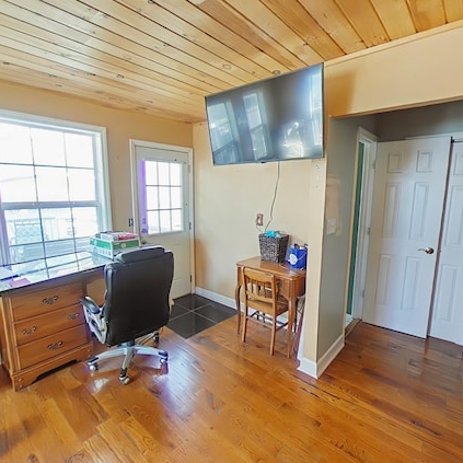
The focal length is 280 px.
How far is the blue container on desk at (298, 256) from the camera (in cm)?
258.4
